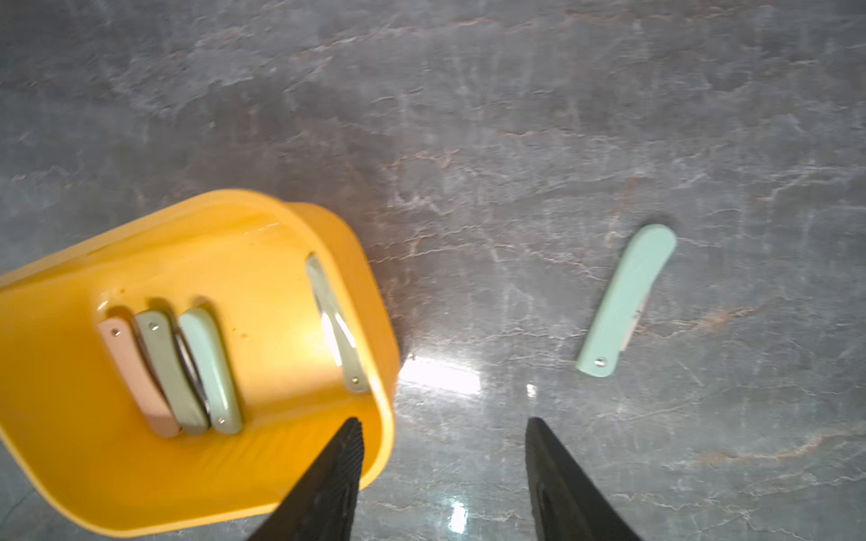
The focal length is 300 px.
Judging by the image, how wide do you think the pale green fruit knife near (654, 241) is in mm? Roughly is fine. Leave out the unit.
Answer:
24
Estimate the distance from the camera to the pale green fruit knife near (654, 241). [mm] Roughly is fine. Leave out the unit.
Answer:
176
